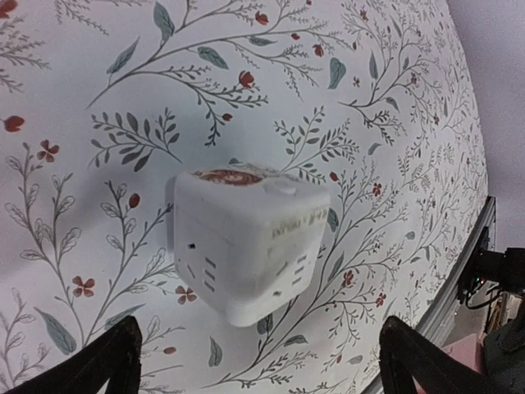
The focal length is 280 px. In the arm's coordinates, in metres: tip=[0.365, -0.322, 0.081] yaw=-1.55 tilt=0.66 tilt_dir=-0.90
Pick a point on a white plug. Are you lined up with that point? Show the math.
White plug: at (250, 222)
Going straight down, the gripper lands at: (234, 315)
Error right in the image: about 0.003 m
Error up in the image: about 0.042 m
Image right, in the arm's axes = (cos(yaw), sin(yaw)) = (cos(-1.55), sin(-1.55)) = (0.021, -1.000)
Image up, in the arm's axes = (-sin(yaw), cos(yaw)) = (1.000, 0.021)
Move = error right * image right + error up * image up = 0.003 * (0.021, -1.000) + 0.042 * (1.000, 0.021) = (0.042, -0.002) m
Goal = tip + move = (0.365, -0.322) + (0.042, -0.002) = (0.407, -0.324) m
Length of the move = sqrt(0.042^2 + (-0.002)^2) = 0.042 m
Lined up (within 0.02 m)? 0.042 >= 0.02, so no
